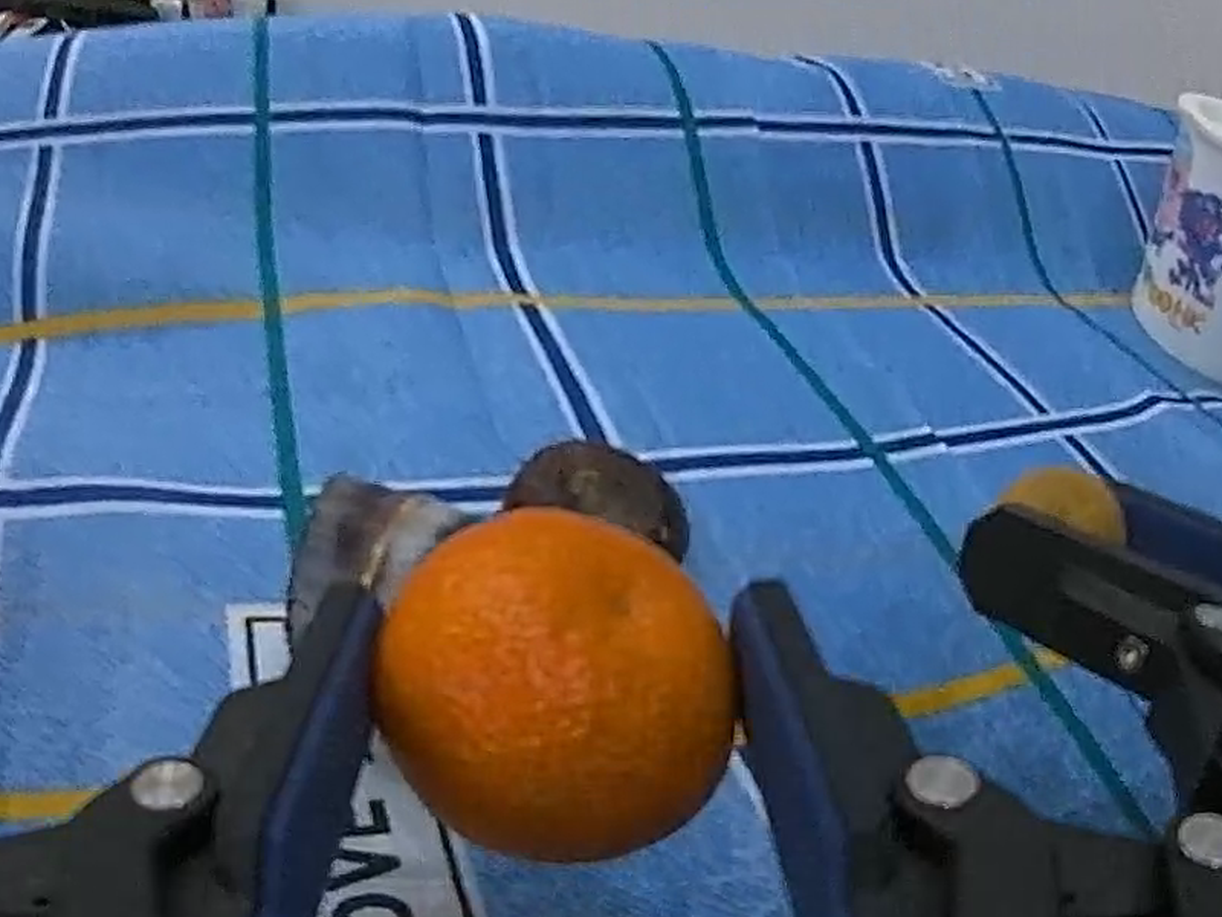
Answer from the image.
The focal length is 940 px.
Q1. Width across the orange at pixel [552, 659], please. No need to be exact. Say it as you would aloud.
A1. Forty-two millimetres.

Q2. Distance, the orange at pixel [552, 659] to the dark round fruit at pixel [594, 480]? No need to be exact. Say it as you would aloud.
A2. One hundred millimetres.

